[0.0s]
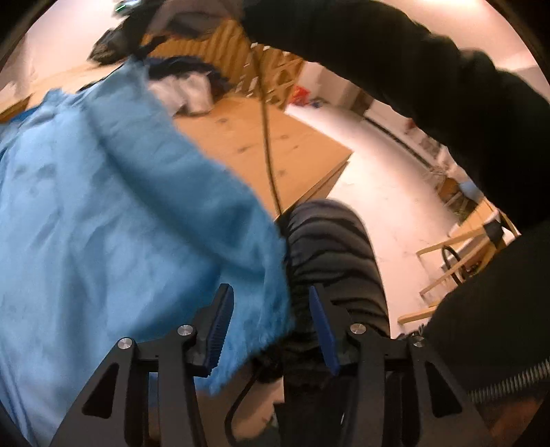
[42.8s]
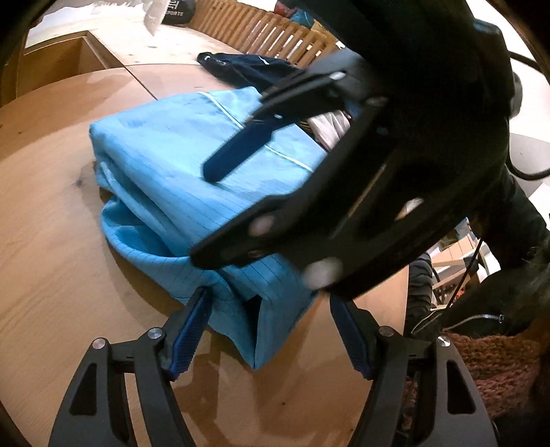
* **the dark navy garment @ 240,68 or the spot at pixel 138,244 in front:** The spot at pixel 138,244.
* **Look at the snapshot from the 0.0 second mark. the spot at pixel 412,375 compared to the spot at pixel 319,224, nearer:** The spot at pixel 412,375.
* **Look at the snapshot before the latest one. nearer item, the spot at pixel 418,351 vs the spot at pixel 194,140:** The spot at pixel 418,351.
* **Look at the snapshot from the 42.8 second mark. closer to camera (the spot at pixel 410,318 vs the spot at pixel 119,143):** The spot at pixel 119,143.
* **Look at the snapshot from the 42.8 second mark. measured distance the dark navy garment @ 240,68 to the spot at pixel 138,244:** 497 mm.
